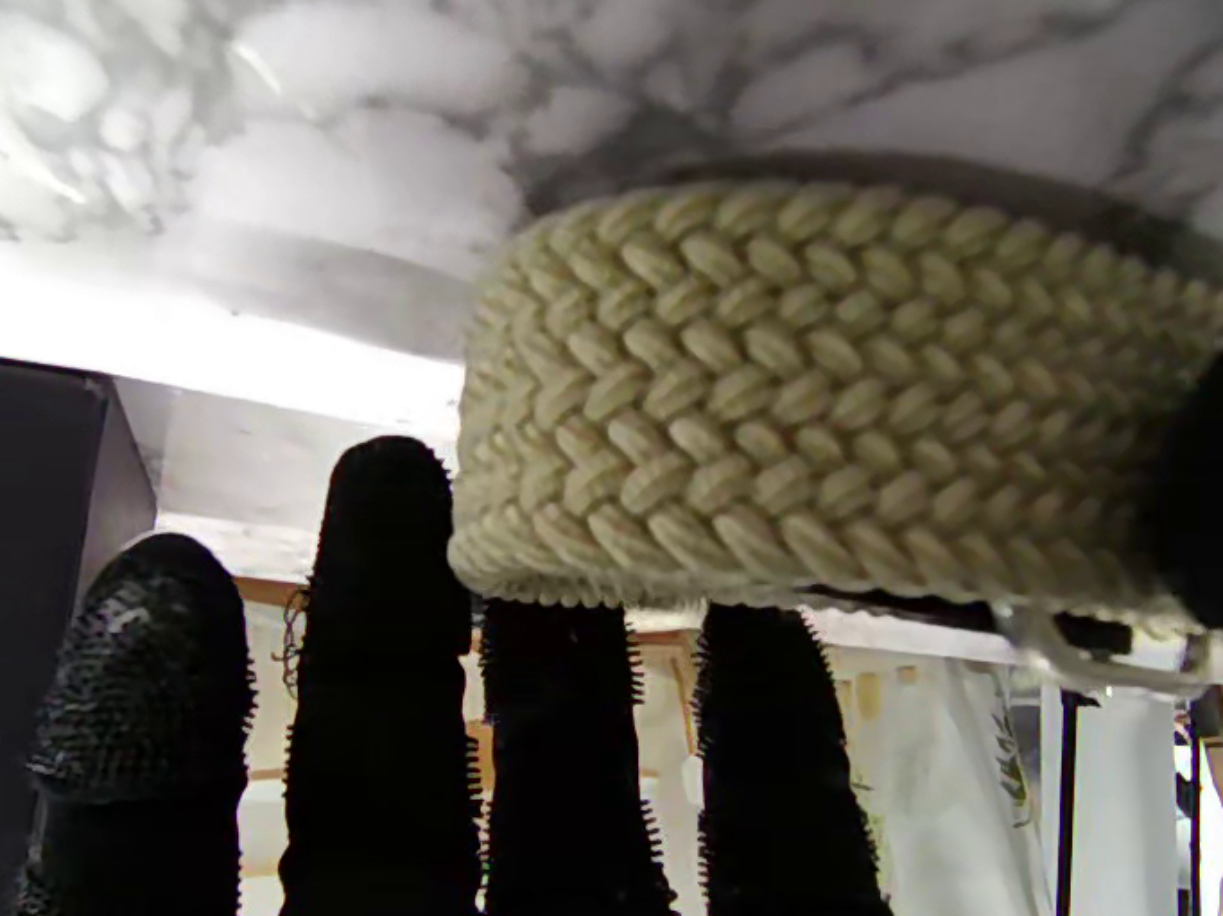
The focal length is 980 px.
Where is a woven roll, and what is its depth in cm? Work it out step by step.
Position in the image: (832, 384)
Opposite edges: (467, 384), (1173, 410)
Size in pixels = sqrt((1173 - 467)^2 + (410 - 384)^2) = 706 px
Physical size ≈ 5.9 cm
Depth = focal length * physical size / size in pixels = 980 * 5.9 / 706 = 8.2 cm
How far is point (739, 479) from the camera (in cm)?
7.5
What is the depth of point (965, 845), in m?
1.286
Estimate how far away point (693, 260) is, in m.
0.079
